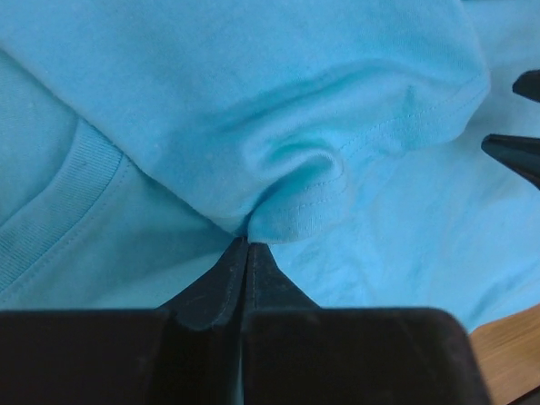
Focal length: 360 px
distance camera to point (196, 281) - 9.6 cm
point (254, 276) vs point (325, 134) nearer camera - point (254, 276)
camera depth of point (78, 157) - 11.8 cm
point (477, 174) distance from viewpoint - 21.5 cm
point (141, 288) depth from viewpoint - 14.6 cm
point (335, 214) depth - 14.0 cm
